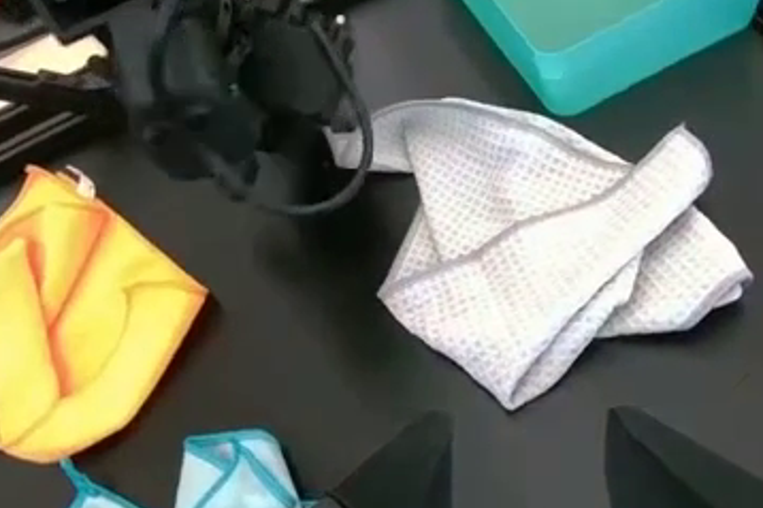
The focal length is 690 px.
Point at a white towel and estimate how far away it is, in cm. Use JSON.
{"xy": [565, 252], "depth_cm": 42.0}
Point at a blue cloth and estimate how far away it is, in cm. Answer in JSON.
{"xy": [237, 502], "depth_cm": 38.5}
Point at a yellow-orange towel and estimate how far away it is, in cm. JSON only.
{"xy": [35, 342], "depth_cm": 47.3}
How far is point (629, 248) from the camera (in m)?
0.409
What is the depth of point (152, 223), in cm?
55.0
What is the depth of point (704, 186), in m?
0.426
